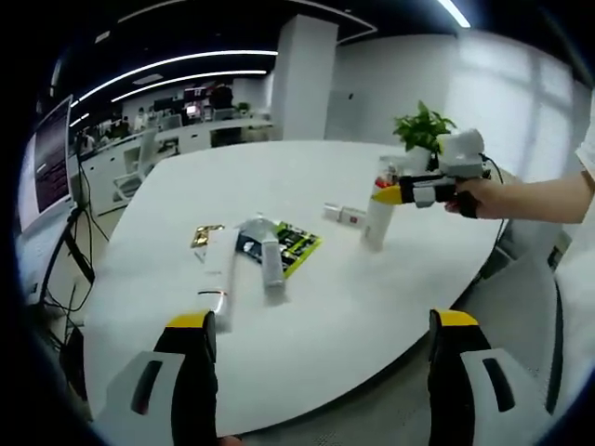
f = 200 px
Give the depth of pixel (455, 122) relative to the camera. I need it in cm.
162.4

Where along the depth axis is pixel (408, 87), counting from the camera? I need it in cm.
192.0

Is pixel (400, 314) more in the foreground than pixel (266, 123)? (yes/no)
Yes.

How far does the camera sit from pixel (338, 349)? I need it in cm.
20.2

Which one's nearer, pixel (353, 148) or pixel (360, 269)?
pixel (360, 269)

